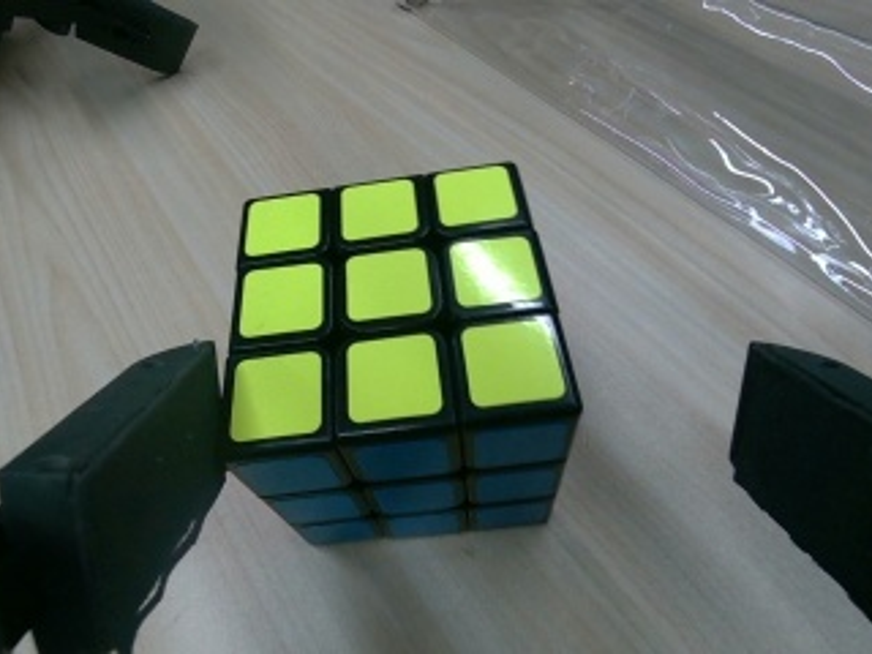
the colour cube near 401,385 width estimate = 4.9cm
